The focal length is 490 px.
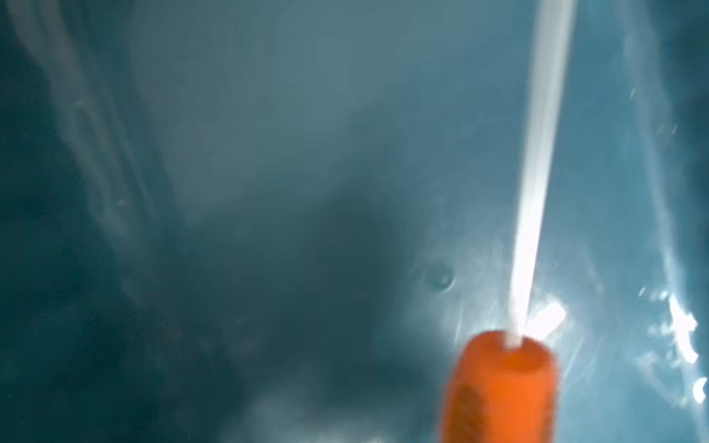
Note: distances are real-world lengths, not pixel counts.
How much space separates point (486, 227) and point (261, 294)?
5.7 cm

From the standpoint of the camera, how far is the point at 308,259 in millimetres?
122

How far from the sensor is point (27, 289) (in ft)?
0.330

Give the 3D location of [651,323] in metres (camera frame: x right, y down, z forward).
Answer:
(0.083, 0.026, 0.120)

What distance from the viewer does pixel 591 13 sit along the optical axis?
115mm

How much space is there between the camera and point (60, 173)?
11.6 cm

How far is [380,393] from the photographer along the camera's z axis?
12.3cm

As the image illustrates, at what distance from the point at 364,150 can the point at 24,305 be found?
0.229 ft

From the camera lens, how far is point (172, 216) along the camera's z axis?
12.2 cm

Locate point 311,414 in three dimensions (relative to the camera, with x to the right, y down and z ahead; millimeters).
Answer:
(-10, 45, 124)

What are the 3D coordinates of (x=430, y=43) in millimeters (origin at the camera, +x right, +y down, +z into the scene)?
(19, -40, 119)

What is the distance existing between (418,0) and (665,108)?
2.64 inches

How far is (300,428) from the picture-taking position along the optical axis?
0.124 m

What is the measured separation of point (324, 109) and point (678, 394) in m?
0.122

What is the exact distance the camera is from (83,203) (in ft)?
0.387

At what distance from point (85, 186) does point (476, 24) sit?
93 millimetres

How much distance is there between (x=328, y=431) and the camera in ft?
0.407

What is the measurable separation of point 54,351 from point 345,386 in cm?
5.8
